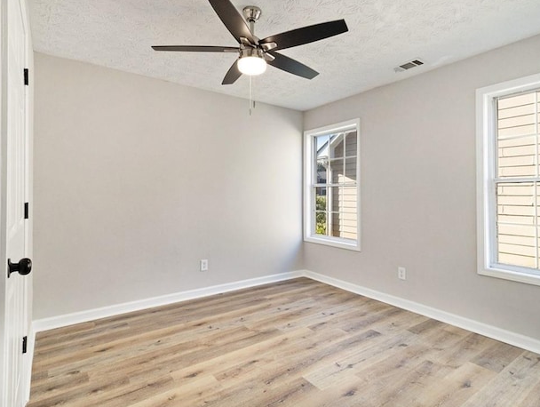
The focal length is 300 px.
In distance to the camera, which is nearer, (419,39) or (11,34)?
(11,34)

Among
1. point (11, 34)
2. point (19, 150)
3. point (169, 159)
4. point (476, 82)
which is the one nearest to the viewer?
point (11, 34)

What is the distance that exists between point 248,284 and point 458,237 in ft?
8.55

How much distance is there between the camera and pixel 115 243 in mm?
3216

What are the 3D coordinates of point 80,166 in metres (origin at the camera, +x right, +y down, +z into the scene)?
(-1.92, -0.37, 3.02)

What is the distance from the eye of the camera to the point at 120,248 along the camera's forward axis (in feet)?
10.6

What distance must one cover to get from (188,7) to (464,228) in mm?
3126

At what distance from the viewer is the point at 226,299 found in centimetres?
371

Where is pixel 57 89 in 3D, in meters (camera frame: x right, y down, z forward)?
(-2.07, -1.11, 2.89)

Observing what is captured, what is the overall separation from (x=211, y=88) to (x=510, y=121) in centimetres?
318

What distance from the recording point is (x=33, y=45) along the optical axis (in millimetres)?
2655

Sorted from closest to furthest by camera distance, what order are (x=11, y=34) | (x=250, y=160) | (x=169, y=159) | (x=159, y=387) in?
(x=11, y=34)
(x=159, y=387)
(x=169, y=159)
(x=250, y=160)

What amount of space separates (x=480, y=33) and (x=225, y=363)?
3.37 metres

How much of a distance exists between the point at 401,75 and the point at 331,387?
3160 mm

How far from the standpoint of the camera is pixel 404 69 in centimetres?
321

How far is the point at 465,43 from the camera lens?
8.77ft

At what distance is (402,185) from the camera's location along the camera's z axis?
3510mm

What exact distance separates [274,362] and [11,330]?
1.72m

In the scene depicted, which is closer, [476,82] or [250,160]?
[476,82]

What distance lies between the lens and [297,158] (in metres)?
4.75

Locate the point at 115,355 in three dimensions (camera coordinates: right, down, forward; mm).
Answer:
(-1245, 1223, 2406)

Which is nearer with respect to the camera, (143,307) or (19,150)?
(19,150)

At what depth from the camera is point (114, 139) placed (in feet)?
10.5
